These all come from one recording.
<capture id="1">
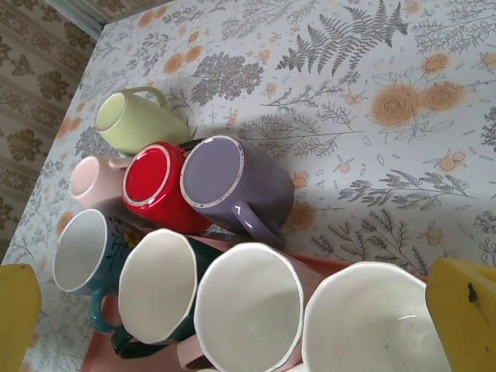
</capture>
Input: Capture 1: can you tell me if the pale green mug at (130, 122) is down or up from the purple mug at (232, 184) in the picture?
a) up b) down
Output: a
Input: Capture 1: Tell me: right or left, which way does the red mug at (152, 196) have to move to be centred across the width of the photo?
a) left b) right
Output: b
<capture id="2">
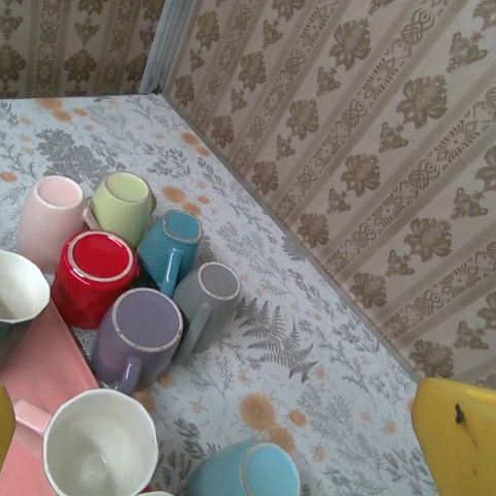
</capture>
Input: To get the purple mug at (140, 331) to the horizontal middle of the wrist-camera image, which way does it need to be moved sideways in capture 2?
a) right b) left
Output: a
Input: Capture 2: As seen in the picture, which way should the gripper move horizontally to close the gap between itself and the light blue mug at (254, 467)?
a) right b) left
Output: a
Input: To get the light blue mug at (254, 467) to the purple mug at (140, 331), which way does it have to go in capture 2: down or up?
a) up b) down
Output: a
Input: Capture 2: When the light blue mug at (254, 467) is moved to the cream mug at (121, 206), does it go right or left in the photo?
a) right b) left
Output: b
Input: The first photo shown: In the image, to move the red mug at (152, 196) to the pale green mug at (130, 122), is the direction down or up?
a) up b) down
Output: a
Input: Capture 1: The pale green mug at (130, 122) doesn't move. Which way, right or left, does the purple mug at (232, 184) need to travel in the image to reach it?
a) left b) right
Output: a
